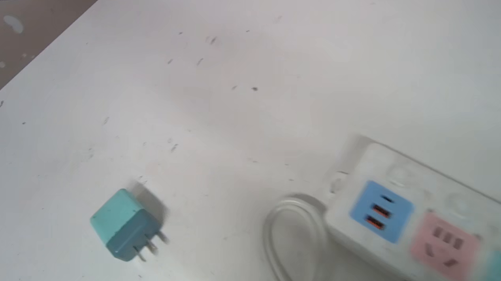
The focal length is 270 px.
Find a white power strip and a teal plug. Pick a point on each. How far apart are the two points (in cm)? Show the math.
White power strip: pixel (449, 238), depth ≈ 18.1 cm
Teal plug: pixel (123, 224), depth ≈ 22.4 cm
Gap in the image plane ≈ 23.9 cm
Depth gap = 22.4 − 18.1 = 4.3 cm
Distance = √(gap in the image plane² + depth gap²) = √(23.9² + 4.3²) = 24.3 cm
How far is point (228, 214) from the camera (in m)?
0.243
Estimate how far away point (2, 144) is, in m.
0.325
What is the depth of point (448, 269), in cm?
17.4
